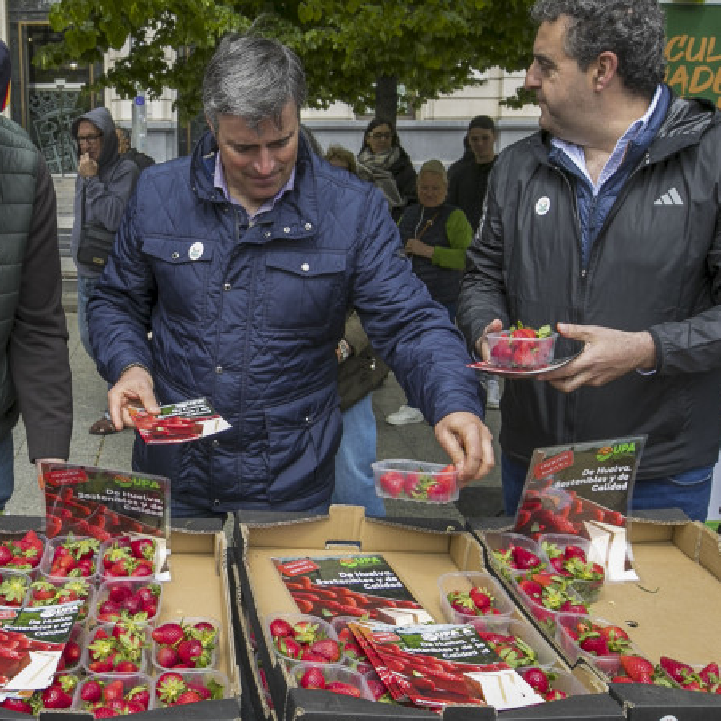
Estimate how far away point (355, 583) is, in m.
1.993
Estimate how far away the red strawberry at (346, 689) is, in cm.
156.2
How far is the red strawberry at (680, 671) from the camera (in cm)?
169.0
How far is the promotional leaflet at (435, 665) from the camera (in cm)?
161.0
